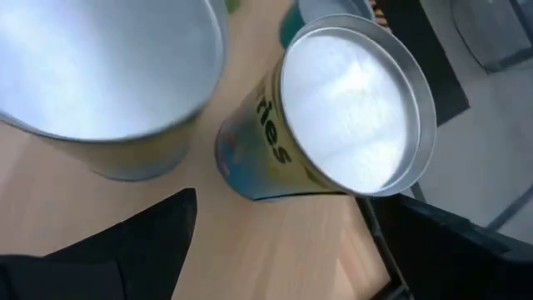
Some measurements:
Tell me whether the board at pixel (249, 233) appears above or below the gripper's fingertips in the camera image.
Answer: In the camera image, the board at pixel (249, 233) is below the gripper's fingertips.
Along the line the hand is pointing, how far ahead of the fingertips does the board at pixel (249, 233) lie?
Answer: Roughly 47 millimetres ahead of the tips.
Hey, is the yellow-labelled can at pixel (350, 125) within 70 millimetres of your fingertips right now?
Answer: yes
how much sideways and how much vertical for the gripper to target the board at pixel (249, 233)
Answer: I'd say 21 millimetres to the left and 53 millimetres down.
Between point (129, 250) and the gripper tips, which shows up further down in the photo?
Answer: Point (129, 250) is further down in the photo.
